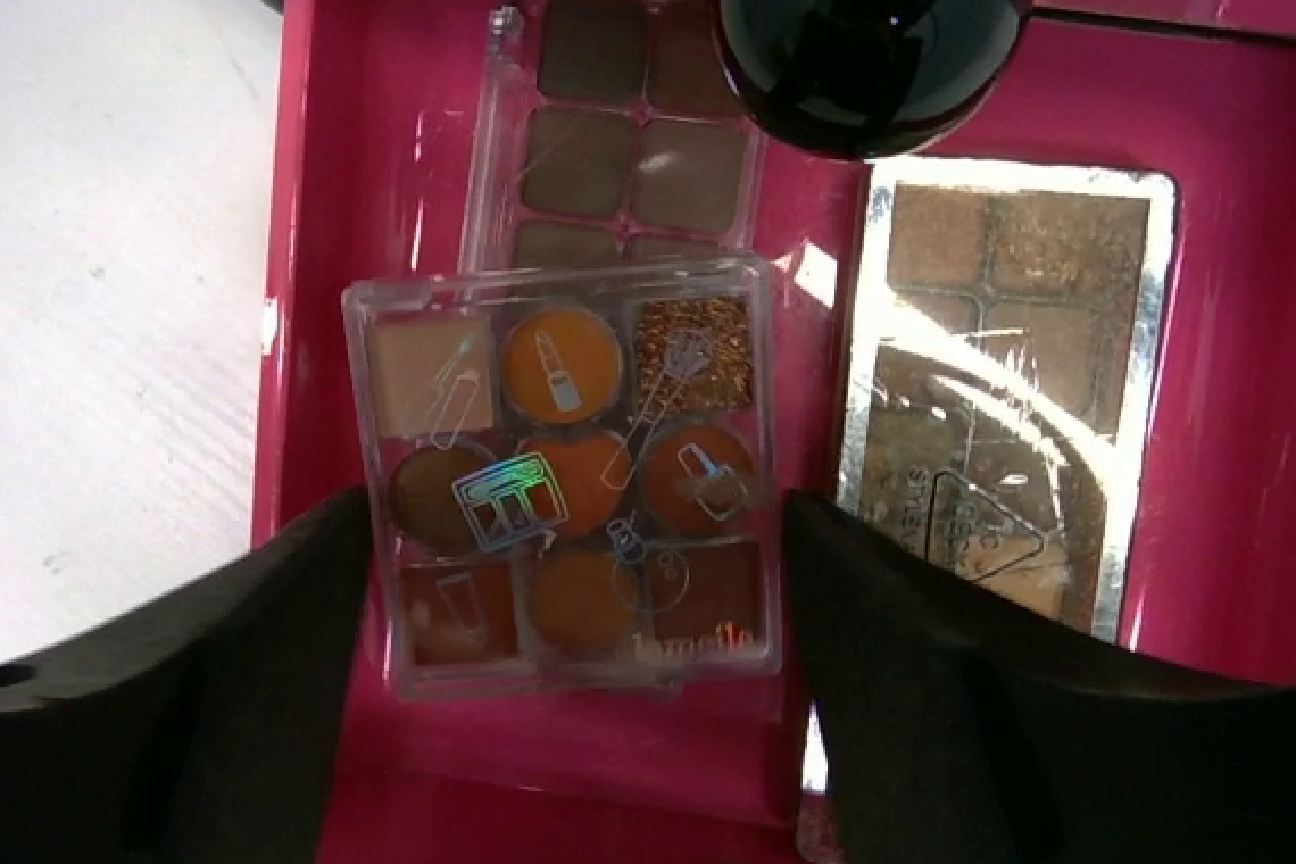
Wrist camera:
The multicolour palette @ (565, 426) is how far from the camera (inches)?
The depth is 5.6 inches.

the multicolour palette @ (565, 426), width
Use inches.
I'd estimate 2.5 inches.

